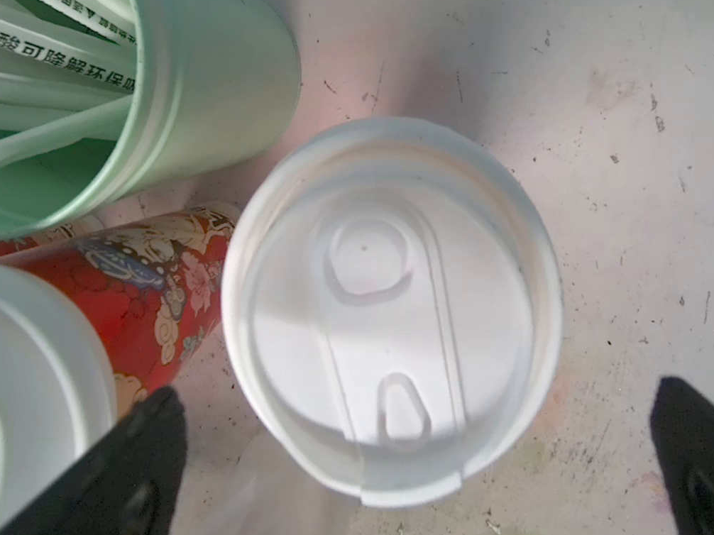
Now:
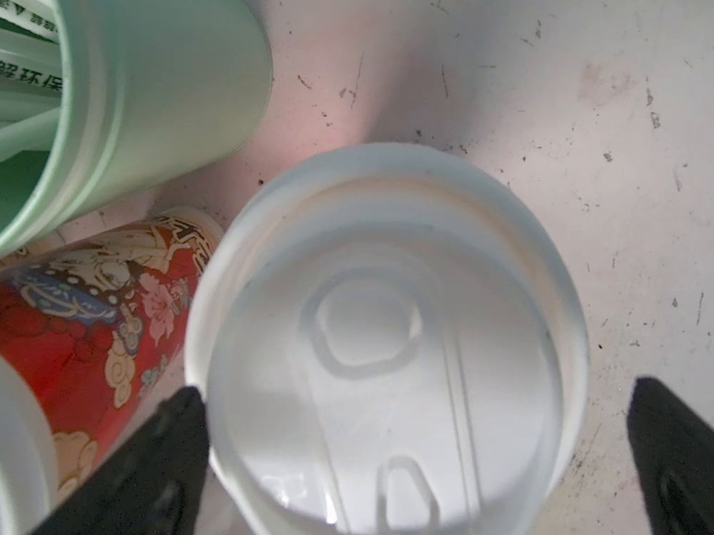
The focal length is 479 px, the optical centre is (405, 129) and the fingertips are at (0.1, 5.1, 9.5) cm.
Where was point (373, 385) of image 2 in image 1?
[374, 311]
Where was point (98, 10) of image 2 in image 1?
[164, 13]
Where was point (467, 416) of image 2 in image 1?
[453, 339]
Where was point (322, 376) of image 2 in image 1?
[331, 302]
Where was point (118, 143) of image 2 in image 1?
[173, 127]
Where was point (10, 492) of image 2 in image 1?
[83, 411]
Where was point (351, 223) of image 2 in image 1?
[357, 175]
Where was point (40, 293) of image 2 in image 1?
[101, 258]
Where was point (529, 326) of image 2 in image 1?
[506, 261]
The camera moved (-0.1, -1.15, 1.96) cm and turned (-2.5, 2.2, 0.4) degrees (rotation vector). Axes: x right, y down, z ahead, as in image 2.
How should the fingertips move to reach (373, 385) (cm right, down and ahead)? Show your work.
Same point in image 1: (374, 311)
Lens distortion: small
With the camera's turn undone = (374, 311) rotated by (2.5, -2.2, -0.4) degrees = (357, 288)
Disparity in y = 288 - 385 = -97 px
Pixels from centre = 288 - 129 = 159 px
Depth = (focal length · move down - pixels from centre · move ahead) / disparity = (479 · (-1.15) - 159 · 1.96) / (-97) = (-550.85 - 311.64) / (-97) = -862.49 / (-97) = 8.9 cm
Right of the camera ≈ -0.6 cm
Down from the camera ≈ 4.4 cm
Offset = (right, down, depth) - fingertips = (-0.6, 4.4, 8.9) - (0.1, 5.1, 9.5) = (-0.7, -0.7, -0.6) cm
Would closing now pinch that exact spot? yes
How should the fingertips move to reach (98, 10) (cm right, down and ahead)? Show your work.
Same point in image 1: (164, 13)
Lens distortion: small
With the camera's turn undone = (164, 13) rotated by (2.5, -2.2, -0.4) degrees = (137, -10)
Disparity in x = 137 - 98 = 39 px
Pixels from centre = 137 - 405 = -268 px
Depth = (focal length · move right - pixels from centre · move ahead) / disparity = (479 · (-0.1) - (-268) · 1.96) / 39 = (-47.9 - (-525.28)) / 39 = 477.38 / 39 = 12.2 cm
Right of the camera ≈ -7.9 cm
Down from the camera ≈ -2.8 cm
Offset = (right, down, depth) - fingertips = (-7.9, -2.8, 12.2) - (0.1, 5.1, 9.5) = (-8.0, -7.9, 2.7) cm
Would closing now pinch that exact spot? no
